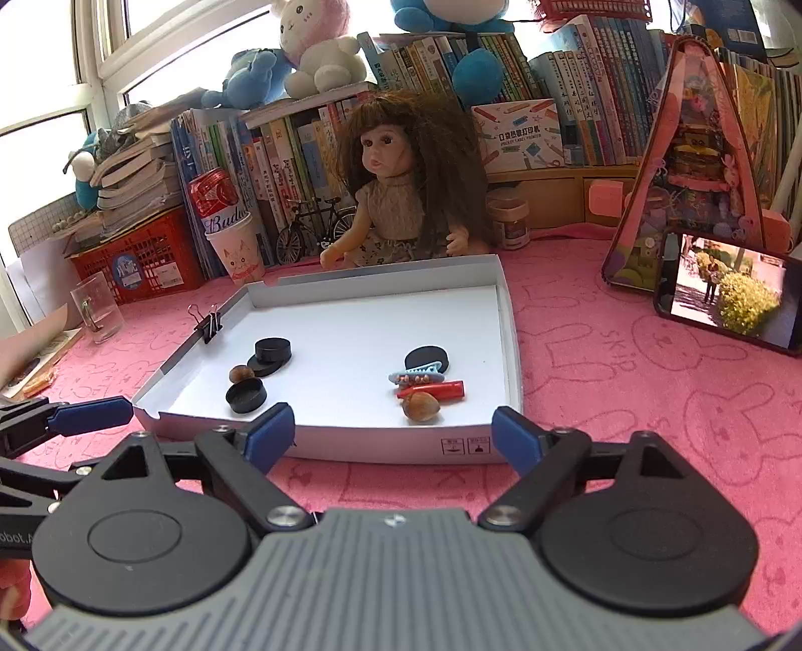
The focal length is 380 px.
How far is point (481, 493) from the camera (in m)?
0.18
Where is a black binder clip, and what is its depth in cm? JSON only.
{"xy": [210, 324], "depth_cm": 36.3}
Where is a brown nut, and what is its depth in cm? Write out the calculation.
Location: (421, 407)
Opposite edges: (406, 414), (436, 399)
Size in pixels = sqrt((436 - 406)^2 + (414 - 399)^2) = 34 px
Real size: about 2.2 cm
Distance from the camera = focal length * real size / size in pixels = 380 * 2.2 / 34 = 24.6 cm
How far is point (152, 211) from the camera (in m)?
0.52
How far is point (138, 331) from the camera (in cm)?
49.0
